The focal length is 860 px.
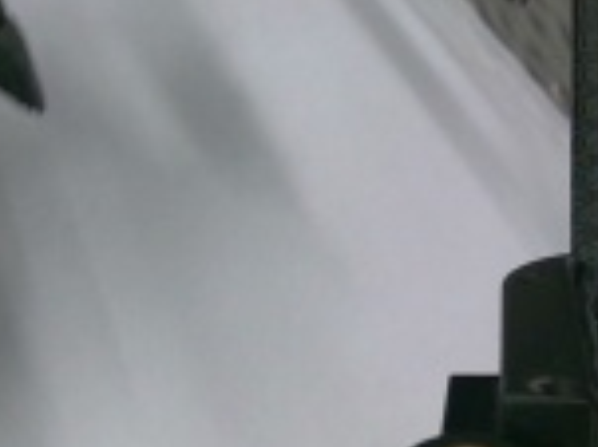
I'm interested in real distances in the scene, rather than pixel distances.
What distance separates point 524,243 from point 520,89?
0.166ft

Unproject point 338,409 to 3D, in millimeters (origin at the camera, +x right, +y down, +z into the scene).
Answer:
(10, 46, 212)

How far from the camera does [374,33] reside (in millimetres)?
271

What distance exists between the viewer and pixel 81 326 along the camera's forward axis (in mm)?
254

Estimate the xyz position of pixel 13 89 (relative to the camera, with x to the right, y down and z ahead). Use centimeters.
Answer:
(-6.0, -2.9, 20.9)

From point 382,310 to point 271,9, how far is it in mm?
120

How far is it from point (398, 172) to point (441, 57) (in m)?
0.041

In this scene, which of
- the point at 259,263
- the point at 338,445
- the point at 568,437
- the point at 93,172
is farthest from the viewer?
the point at 93,172

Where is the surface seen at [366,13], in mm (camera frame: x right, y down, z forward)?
(22, -66, 276)

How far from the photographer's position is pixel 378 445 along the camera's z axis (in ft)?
0.666

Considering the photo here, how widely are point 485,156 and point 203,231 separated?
0.269 ft

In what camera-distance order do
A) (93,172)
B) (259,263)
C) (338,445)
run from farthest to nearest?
(93,172), (259,263), (338,445)

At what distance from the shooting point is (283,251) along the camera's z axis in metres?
0.242

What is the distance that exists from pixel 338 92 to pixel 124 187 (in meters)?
0.069

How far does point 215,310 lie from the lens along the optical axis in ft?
0.789

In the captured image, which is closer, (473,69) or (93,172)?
(473,69)

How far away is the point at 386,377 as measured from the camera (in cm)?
21.1

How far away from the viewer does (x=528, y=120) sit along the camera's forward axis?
0.768 feet

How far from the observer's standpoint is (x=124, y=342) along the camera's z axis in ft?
0.807

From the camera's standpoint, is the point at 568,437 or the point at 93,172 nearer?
the point at 568,437

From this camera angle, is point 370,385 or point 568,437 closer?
point 568,437

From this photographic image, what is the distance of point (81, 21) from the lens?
321mm
